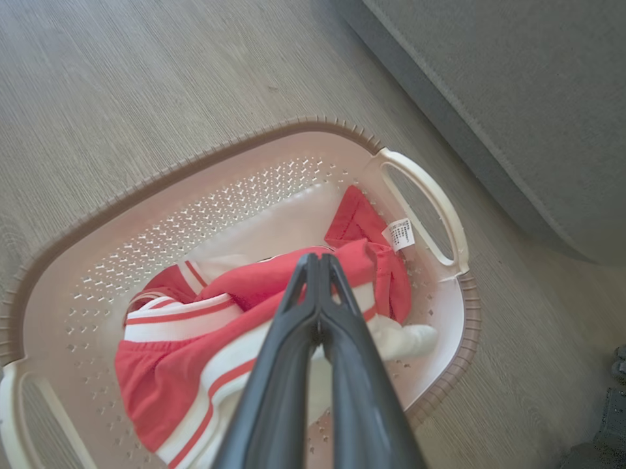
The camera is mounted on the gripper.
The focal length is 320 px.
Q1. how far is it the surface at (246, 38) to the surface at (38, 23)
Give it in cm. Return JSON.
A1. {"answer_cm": 26.1}

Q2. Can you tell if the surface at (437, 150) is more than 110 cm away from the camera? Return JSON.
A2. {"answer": false}

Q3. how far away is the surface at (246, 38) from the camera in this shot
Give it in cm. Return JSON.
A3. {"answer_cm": 42.6}

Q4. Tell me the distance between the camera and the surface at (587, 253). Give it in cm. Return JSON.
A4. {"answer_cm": 29.4}

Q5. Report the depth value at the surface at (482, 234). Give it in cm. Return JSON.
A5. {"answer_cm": 41.8}

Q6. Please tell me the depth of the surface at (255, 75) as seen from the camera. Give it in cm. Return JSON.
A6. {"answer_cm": 41.8}

